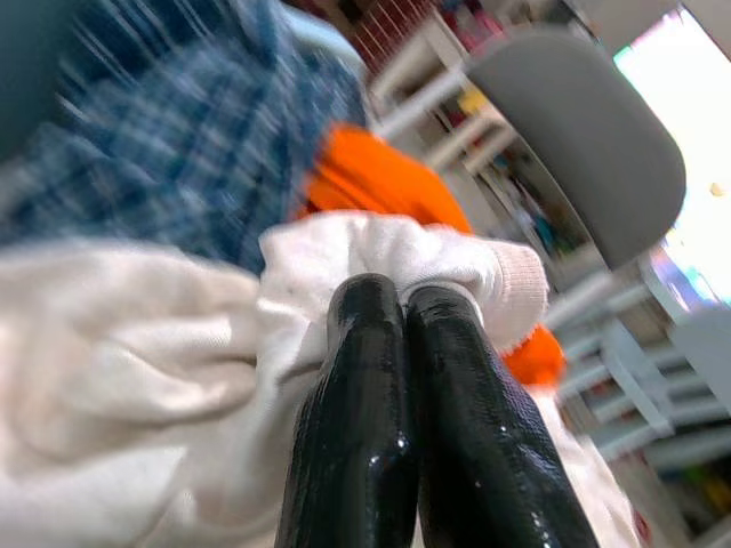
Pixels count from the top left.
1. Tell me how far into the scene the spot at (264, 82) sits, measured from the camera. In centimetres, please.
About 17.1 centimetres.
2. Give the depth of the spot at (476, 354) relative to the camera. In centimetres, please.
About 6.6 centimetres.
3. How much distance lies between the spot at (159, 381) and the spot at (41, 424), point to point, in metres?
About 0.023 metres.
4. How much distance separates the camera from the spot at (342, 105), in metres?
About 0.272 metres.
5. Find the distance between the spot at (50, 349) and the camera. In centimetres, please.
About 9.9 centimetres.
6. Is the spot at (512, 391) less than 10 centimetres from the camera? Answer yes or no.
Yes.
